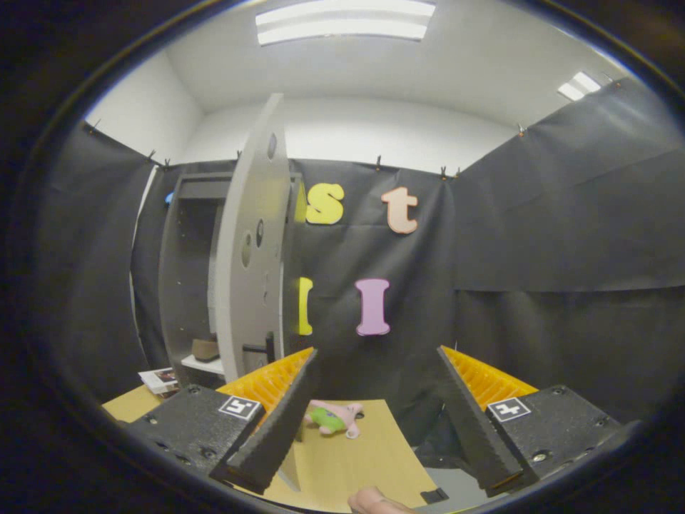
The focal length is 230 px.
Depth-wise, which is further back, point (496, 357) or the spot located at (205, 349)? The more distant is point (496, 357).
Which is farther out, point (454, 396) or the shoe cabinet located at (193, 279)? That would be the shoe cabinet located at (193, 279).
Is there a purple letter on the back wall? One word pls Yes
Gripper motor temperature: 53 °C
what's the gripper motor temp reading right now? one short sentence The gripper motor is at 53 °C.
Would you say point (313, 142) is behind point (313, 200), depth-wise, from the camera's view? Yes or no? yes
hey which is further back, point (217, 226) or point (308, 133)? That's point (308, 133).
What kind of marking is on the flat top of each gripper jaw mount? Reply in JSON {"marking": "black and white square fiducial tag"}
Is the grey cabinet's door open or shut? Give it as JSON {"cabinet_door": "open"}
